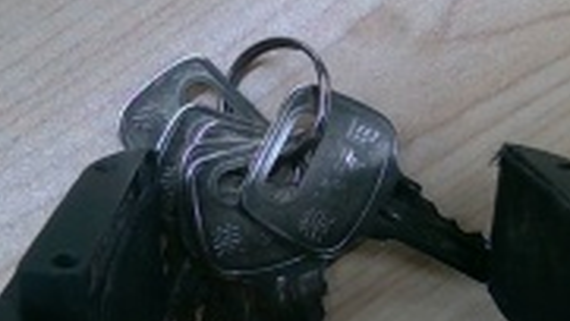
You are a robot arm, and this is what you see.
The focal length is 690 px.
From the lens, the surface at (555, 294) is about 8 cm away.
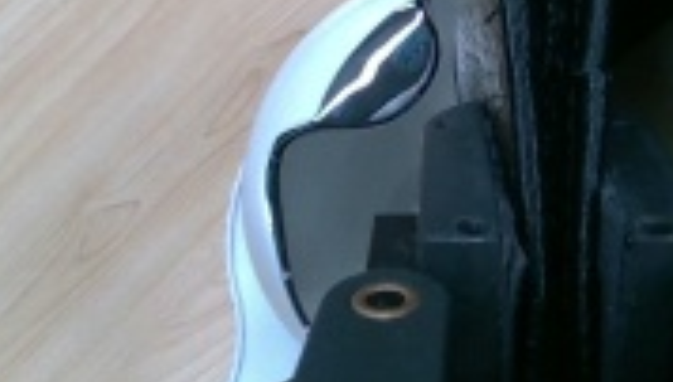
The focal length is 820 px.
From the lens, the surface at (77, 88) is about 37 cm away.
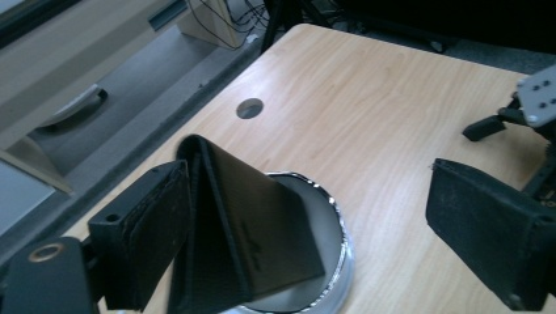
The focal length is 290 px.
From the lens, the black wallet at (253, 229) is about 16 cm away.
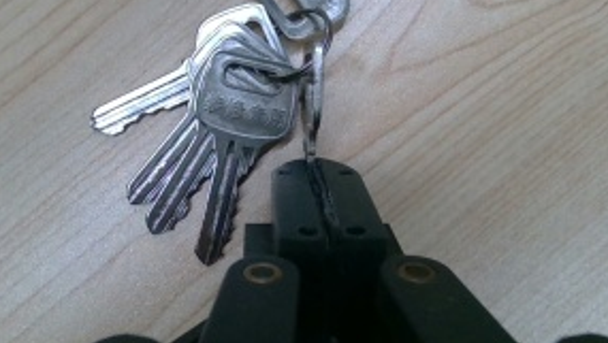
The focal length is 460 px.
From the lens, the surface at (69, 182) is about 11 cm away.
